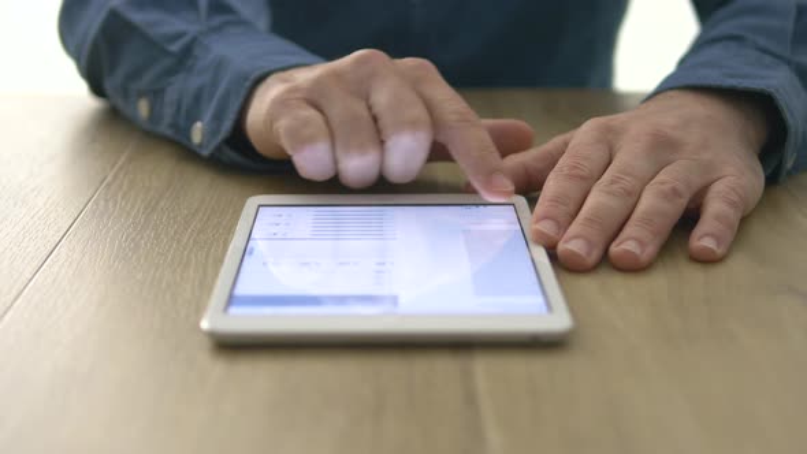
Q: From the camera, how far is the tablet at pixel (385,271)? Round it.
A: Around 18 inches.
